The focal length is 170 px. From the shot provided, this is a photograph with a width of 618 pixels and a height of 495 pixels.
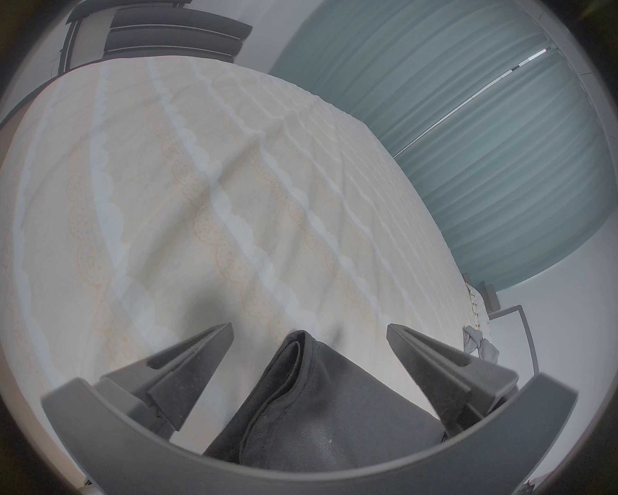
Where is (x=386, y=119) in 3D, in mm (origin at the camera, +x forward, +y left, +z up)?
(1055, -631, 1029)

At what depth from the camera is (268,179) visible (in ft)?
0.49

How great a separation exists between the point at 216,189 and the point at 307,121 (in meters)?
0.28

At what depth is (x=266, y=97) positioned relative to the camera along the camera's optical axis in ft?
0.77

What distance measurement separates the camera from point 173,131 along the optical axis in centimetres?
10.2

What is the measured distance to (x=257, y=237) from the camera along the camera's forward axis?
0.391 ft

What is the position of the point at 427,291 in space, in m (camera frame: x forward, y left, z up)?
(0.304, -0.256, -0.094)

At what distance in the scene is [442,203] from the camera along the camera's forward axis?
1.12 metres

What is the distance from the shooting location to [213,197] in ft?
0.35

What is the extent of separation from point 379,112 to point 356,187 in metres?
1.35

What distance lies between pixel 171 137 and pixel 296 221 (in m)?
0.13

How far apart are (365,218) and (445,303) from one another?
39.8 centimetres

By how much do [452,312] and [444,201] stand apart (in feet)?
3.69

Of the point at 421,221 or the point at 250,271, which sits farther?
the point at 421,221

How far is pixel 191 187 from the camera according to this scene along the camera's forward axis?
0.319 ft

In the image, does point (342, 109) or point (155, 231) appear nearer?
point (155, 231)

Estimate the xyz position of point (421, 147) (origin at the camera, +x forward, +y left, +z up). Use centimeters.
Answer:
(102.5, -88.1, 77.7)

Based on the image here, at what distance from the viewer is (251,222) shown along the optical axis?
121 mm

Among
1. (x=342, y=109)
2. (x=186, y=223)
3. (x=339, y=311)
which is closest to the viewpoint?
(x=186, y=223)

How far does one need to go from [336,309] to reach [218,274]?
97 mm

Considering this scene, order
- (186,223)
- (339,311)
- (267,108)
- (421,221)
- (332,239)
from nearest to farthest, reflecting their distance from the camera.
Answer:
1. (186,223)
2. (339,311)
3. (332,239)
4. (267,108)
5. (421,221)

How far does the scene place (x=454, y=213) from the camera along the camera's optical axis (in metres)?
1.10

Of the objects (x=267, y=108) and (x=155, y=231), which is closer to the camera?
(x=155, y=231)
